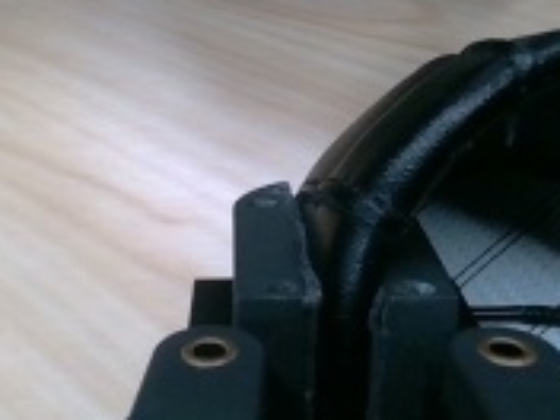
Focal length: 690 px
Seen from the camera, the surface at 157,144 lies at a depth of 22.7 cm.
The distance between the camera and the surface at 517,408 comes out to 6.3 cm.
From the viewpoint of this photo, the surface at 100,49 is 24.6 cm away.
